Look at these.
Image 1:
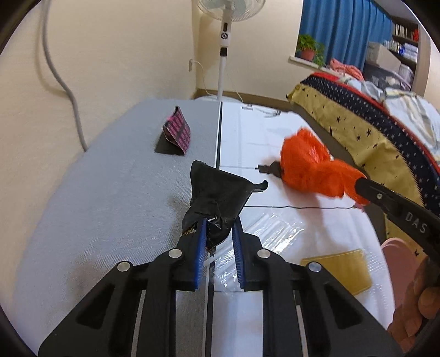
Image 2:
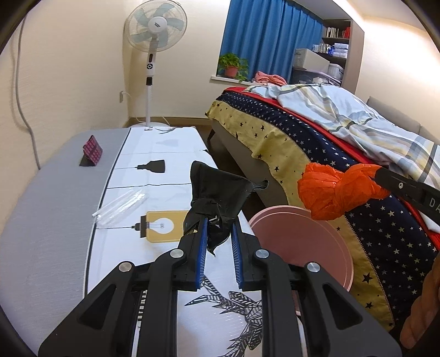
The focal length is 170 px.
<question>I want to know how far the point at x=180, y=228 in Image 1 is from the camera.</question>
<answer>0.165 metres</answer>
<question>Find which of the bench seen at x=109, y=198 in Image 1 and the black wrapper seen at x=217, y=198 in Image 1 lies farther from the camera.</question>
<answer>the bench</answer>
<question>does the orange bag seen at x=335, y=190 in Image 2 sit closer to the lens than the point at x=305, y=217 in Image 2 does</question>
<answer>yes</answer>
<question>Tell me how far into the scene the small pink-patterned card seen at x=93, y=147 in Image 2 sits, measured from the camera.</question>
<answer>0.319 metres</answer>
